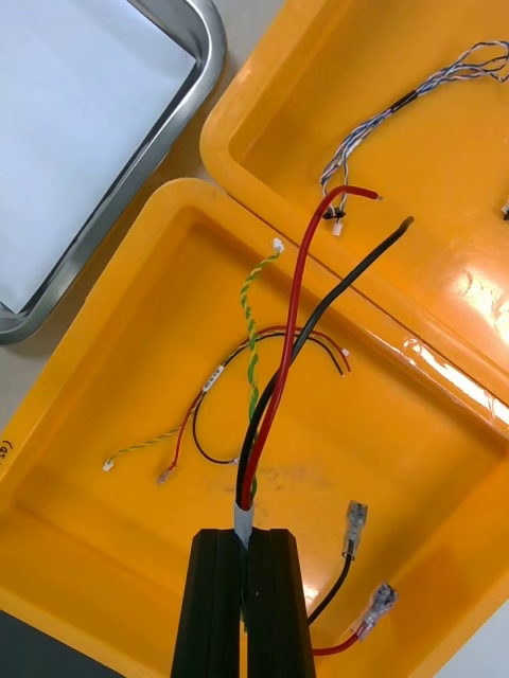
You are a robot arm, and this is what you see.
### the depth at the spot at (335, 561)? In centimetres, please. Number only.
34.9

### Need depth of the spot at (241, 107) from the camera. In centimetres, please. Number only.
21.6

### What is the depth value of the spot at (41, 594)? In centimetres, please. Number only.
29.0

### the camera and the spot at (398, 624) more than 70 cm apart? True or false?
false

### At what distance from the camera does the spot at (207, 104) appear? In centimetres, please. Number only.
25.8

